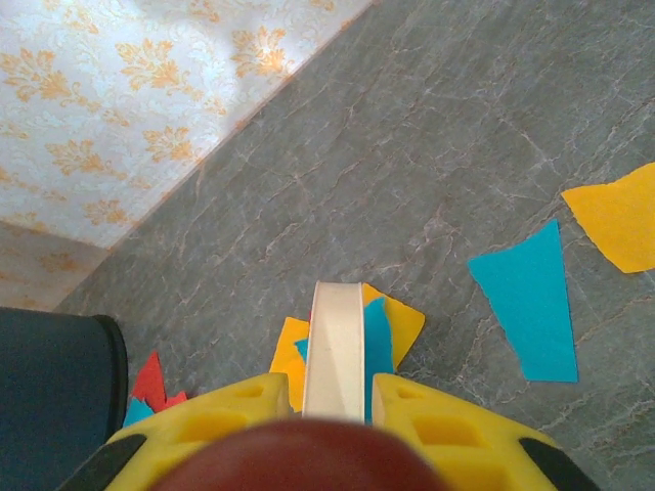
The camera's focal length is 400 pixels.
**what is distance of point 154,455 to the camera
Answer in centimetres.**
Its depth is about 6.0cm.

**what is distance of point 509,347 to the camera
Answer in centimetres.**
Roughly 19.2cm from the viewpoint.

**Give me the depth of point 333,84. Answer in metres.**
Around 0.333m.

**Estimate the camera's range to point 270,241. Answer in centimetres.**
Its depth is about 32.8cm.

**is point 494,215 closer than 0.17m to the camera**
No.

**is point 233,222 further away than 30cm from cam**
Yes.

